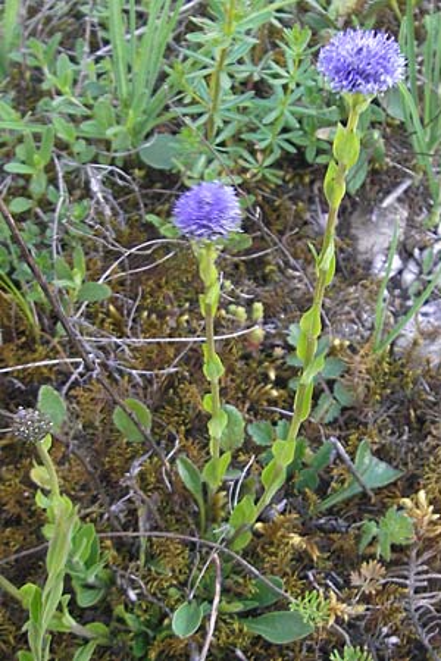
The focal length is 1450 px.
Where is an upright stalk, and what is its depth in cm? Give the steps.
Position in the image: (315, 312)
Edges: (256, 514), (359, 94)
Span in pixels = sqrt((359 - 256)^2 + (514 - 94)^2) = 432 px
True span ≈ 9.5 cm
Depth = focal length * true span / span in pixels = 1450 * 9.5 / 432 = 31.9 cm
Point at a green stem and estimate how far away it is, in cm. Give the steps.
Position in the image: (319, 295)
Edges: (293, 442), (355, 105)
Span in pixels = sqrt((355 - 293)^2 + (442 - 105)^2) = 343 px
True span ≈ 7.8 cm
Depth = focal length * true span / span in pixels = 1450 * 7.8 / 343 = 33.0 cm
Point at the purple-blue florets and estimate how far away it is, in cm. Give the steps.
Position in the image: (362, 62)
Edges: (319, 60), (404, 62)
Span in pixels = sqrt((404 - 319)^2 + (62 - 60)^2) = 85 px
True span ≈ 1.8 cm
Depth = focal length * true span / span in pixels = 1450 * 1.8 / 85 = 30.7 cm
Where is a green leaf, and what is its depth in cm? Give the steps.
Position in the image: (368, 476)
Edges: (318, 510), (384, 461)
Span in pixels = sqrt((384 - 318)^2 + (510 - 461)^2) = 82 px
True span ≈ 2.1 cm
Depth = focal length * true span / span in pixels = 1450 * 2.1 / 82 = 37.1 cm
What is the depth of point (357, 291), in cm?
41.3
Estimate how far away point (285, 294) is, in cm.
41.3
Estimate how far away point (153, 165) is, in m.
0.423
